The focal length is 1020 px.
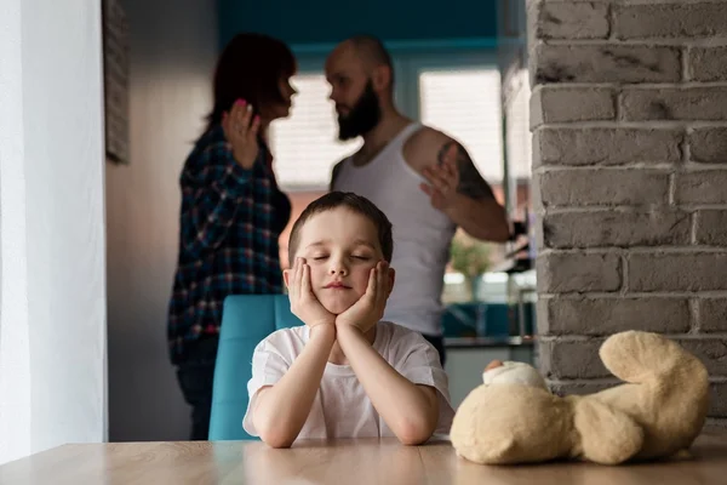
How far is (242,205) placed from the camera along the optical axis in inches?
129

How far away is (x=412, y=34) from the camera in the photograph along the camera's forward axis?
5.46m

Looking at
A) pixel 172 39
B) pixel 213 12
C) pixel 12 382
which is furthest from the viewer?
pixel 213 12

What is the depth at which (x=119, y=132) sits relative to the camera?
10.9ft

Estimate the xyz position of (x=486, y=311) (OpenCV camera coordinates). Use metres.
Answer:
(0.67, 0.37, 5.52)

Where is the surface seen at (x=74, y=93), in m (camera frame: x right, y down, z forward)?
(-0.57, -0.29, 2.02)

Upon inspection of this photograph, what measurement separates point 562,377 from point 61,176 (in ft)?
3.40

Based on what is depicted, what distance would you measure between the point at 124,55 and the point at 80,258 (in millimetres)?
1540

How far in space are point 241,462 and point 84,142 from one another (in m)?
1.11

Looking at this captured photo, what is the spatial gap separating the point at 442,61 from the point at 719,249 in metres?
3.89

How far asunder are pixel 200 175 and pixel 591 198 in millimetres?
1804

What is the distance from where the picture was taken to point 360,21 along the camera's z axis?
5430 mm

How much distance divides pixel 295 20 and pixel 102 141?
345 centimetres

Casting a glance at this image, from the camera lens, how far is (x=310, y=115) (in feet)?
18.4

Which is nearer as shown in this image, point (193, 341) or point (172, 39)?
point (193, 341)

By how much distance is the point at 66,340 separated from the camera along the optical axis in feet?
6.54

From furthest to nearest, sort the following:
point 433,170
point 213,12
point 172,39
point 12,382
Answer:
point 213,12
point 172,39
point 433,170
point 12,382

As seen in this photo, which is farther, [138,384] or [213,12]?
[213,12]

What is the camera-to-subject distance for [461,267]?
5.49 m

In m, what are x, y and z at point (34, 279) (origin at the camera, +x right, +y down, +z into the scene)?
(-0.62, 0.07, 1.91)

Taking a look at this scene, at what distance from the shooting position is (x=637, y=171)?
6.14 feet

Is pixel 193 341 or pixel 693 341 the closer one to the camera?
pixel 693 341

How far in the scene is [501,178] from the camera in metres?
5.61
